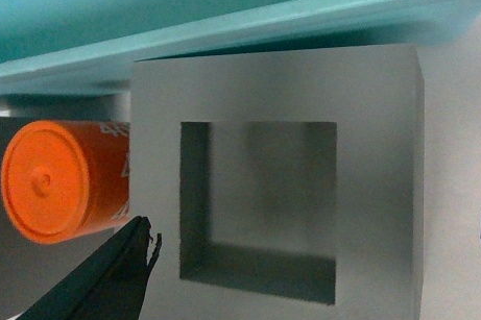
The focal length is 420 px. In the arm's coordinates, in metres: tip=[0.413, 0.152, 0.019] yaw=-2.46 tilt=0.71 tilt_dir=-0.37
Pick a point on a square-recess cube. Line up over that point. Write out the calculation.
Square-recess cube: pixel (254, 277)
Where the gripper would land: (331, 207)
Error right in the picture ~ -0.026 m
Error up in the picture ~ -0.025 m
Picture right, in the arm's axes = (cos(yaw), sin(yaw)) = (cos(-2.46), sin(-2.46)) = (-0.777, -0.630)
Picture up, in the arm's axes = (-sin(yaw), cos(yaw)) = (0.630, -0.777)
Move = error right * picture right + error up * picture up = -0.026 * (-0.777, -0.630) + (-0.025) * (0.630, -0.777) = (0.004, 0.036) m
Target = tip + move = (0.413, 0.152) + (0.004, 0.036) = (0.417, 0.188) m
Length of the move = sqrt(0.004**2 + 0.036**2) = 0.036 m
Lined up to begin with (within 0.02 m)? 0.036 >= 0.02, so no
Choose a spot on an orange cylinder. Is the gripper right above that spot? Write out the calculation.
Orange cylinder: pixel (66, 169)
Where the gripper would land: (331, 207)
Error right in the picture ~ -0.100 m
Error up in the picture ~ 0.009 m
Picture right, in the arm's axes = (cos(yaw), sin(yaw)) = (cos(-2.46), sin(-2.46)) = (-0.777, -0.630)
Picture up, in the arm's axes = (-sin(yaw), cos(yaw)) = (0.630, -0.777)
Move = error right * picture right + error up * picture up = -0.100 * (-0.777, -0.630) + 0.009 * (0.630, -0.777) = (0.083, 0.056) m
Target = tip + move = (0.413, 0.152) + (0.083, 0.056) = (0.496, 0.208) m
Length of the move = sqrt(0.083**2 + 0.056**2) = 0.100 m
Lined up (within 0.02 m)? 0.100 >= 0.02, so no
